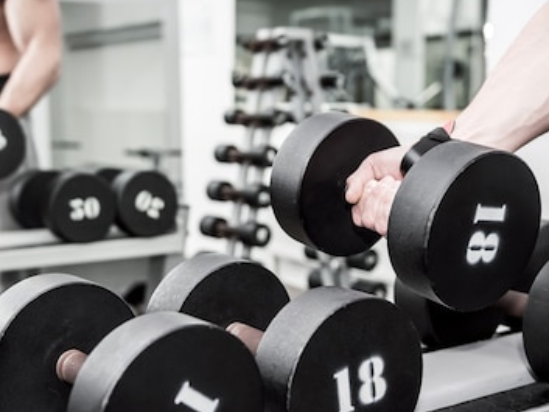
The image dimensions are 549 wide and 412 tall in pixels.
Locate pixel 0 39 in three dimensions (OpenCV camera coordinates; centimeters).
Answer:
(-86, -52, 235)

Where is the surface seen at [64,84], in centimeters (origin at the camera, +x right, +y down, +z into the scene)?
(-95, -55, 339)

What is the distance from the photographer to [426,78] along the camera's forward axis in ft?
22.9

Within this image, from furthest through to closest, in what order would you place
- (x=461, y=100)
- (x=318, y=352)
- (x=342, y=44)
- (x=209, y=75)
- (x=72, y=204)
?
(x=461, y=100), (x=342, y=44), (x=209, y=75), (x=72, y=204), (x=318, y=352)

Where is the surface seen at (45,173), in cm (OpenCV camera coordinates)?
(-71, -10, 230)

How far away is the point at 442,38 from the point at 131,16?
3.86m

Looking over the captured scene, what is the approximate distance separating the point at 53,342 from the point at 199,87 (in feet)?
9.45

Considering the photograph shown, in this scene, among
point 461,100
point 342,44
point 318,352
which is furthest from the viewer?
point 461,100

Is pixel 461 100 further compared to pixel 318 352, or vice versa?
pixel 461 100

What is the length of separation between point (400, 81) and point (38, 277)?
21.1 ft

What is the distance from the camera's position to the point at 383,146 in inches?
40.7

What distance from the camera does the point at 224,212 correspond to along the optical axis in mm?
3685

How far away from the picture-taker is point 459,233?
81 cm

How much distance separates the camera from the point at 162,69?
3.76m

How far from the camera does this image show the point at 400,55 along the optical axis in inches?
293

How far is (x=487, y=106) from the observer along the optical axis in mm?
945

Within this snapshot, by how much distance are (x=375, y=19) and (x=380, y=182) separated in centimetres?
684

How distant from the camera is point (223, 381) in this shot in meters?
0.70

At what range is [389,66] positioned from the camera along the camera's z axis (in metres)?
6.93

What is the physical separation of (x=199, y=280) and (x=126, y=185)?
1.52 metres

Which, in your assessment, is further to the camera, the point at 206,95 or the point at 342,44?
the point at 342,44

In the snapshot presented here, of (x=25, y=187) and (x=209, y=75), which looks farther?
(x=209, y=75)

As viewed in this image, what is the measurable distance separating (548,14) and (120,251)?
167 centimetres
